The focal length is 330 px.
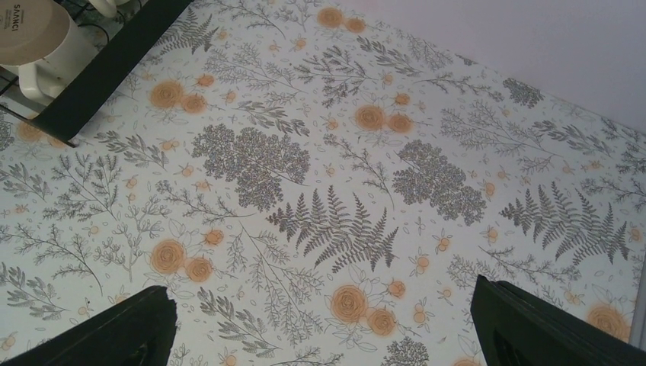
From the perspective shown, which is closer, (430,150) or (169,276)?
(169,276)

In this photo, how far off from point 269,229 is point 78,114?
266 millimetres

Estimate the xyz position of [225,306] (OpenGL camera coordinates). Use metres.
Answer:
(-0.109, -0.133, -0.362)

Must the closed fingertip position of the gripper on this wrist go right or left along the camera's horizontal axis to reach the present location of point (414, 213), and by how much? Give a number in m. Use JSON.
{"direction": "right", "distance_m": 0.108}

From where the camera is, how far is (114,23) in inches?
18.84

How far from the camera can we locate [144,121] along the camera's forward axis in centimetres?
43.2

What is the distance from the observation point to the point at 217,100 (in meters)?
0.446

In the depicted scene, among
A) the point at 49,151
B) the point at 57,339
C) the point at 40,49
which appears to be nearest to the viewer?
the point at 57,339

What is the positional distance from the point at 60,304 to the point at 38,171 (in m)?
0.170

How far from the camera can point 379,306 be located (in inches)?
14.41

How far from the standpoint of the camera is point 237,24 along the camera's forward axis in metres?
0.488

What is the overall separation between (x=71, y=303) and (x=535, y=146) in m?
0.596

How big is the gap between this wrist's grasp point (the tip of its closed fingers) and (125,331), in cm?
5.2

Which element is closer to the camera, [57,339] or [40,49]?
[57,339]

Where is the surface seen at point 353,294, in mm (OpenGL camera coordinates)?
(33, -123, -369)

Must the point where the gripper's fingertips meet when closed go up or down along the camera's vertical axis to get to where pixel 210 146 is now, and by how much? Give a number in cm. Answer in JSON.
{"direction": "up", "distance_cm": 8.6}

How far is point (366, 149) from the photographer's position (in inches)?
16.86

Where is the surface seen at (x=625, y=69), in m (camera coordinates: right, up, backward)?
(0.359, 0.139, -0.386)

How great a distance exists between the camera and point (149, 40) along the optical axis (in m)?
0.437

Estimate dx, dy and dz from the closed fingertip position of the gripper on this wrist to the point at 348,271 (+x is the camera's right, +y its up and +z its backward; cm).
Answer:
(2.6, -6.4, -28.3)

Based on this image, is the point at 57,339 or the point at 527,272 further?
the point at 527,272

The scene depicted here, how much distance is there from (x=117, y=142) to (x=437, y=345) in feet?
1.508

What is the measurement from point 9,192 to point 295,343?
1.287ft

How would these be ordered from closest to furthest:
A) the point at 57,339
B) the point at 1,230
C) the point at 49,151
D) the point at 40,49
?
the point at 57,339 < the point at 40,49 < the point at 1,230 < the point at 49,151

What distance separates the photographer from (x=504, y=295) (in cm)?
8.5

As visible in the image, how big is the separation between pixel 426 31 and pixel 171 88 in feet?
1.225

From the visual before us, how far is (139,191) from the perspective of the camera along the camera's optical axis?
1.317ft
